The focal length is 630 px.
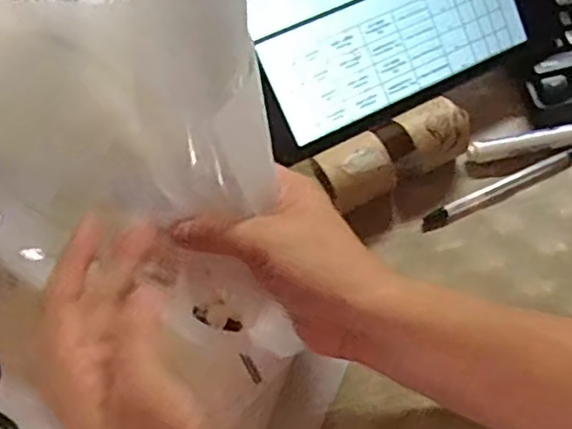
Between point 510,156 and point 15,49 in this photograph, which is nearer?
point 15,49

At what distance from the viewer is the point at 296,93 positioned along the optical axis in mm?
406

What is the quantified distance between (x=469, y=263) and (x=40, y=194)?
0.26 metres

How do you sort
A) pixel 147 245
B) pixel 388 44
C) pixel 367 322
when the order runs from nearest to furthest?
pixel 367 322 → pixel 147 245 → pixel 388 44

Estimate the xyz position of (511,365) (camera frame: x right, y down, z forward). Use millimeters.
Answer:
(108, 73, 291)

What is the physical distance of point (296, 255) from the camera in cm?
31.0

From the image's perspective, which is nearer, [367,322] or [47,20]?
[367,322]

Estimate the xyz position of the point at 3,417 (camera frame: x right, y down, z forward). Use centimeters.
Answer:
(-15.8, 11.5, 38.7)

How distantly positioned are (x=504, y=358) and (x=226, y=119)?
0.18m

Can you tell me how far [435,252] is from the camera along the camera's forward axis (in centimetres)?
40.5

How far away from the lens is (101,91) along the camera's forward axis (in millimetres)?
350

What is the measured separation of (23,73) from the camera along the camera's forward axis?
35.8 centimetres

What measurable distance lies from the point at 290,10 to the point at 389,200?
5.49 inches

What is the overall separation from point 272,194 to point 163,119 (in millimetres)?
69

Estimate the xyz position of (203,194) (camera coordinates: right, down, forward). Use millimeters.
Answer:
(-42, -11, 348)

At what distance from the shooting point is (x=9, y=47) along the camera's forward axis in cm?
35.9

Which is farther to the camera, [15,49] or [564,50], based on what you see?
[564,50]

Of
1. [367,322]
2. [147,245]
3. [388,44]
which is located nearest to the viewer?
[367,322]

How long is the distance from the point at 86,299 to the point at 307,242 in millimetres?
105

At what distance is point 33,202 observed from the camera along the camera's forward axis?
1.219 ft

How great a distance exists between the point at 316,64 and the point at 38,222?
0.19 m

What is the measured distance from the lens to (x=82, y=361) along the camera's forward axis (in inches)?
11.56

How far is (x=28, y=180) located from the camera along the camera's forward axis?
369 mm
